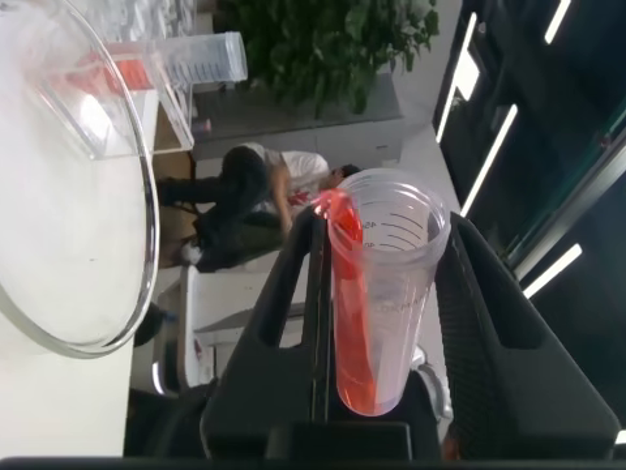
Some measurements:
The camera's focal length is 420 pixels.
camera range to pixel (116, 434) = 1.0 feet
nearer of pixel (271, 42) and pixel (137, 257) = pixel (137, 257)
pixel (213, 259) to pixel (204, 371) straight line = 2.1 feet
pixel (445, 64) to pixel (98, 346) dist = 13.9 feet
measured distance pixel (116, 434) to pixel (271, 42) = 8.9 feet
